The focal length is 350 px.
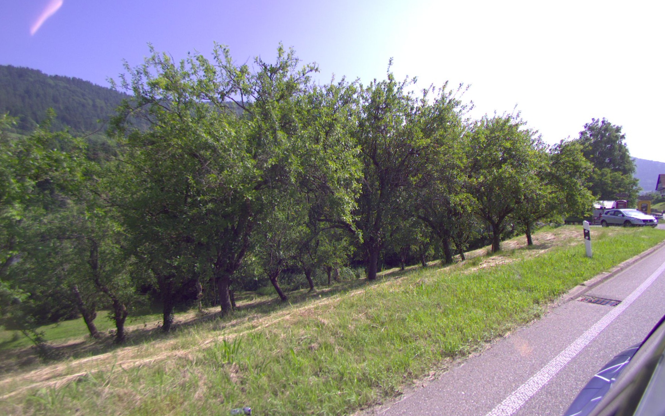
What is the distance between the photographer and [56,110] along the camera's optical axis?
19.7 ft

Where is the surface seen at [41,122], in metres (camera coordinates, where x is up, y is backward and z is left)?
(1.42, -5.86, 5.00)

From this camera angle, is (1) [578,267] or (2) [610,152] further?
(2) [610,152]

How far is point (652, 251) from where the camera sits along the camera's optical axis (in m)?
11.7

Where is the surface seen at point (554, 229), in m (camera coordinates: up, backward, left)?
(-1.80, -31.07, -19.77)

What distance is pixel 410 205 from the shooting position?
1013 centimetres

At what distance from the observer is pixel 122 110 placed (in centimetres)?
747

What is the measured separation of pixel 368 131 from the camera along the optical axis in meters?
10.6

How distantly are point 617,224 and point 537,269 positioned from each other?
28.3 metres

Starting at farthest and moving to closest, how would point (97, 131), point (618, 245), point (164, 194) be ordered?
point (618, 245) > point (164, 194) > point (97, 131)

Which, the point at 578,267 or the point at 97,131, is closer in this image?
the point at 97,131

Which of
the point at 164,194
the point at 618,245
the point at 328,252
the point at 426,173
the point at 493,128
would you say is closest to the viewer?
the point at 164,194

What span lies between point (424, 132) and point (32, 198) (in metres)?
8.75

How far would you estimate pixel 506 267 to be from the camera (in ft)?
25.6

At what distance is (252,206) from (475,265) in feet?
18.7

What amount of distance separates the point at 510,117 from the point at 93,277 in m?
16.7

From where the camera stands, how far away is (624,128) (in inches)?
2744

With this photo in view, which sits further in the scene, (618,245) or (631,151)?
(631,151)

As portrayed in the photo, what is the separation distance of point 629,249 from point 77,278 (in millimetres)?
19740

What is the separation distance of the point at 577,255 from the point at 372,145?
6107mm

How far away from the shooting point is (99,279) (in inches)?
516

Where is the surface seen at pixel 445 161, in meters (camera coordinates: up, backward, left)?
(1.54, -11.93, -3.87)

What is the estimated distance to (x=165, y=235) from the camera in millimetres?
7782
